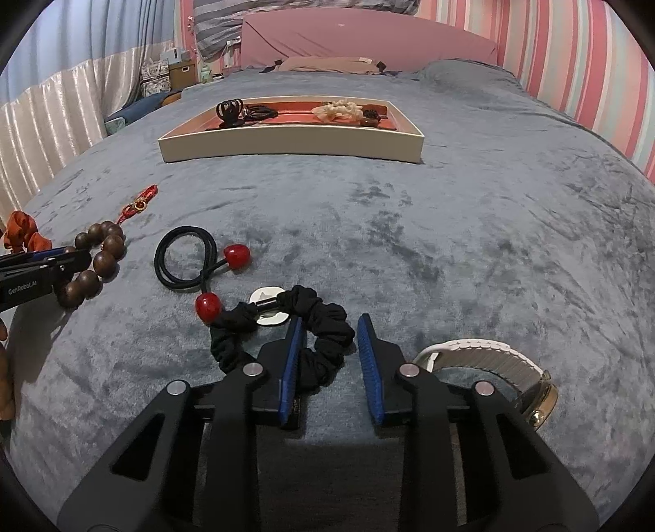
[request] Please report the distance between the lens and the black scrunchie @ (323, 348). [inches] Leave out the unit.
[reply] 4.2
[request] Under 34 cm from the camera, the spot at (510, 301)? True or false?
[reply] true
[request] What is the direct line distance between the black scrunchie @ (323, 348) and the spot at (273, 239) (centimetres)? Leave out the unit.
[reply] 8.8
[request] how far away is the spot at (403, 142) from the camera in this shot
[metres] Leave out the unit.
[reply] 0.252
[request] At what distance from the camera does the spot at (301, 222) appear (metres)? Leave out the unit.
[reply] 0.182
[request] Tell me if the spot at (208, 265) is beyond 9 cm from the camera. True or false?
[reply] true
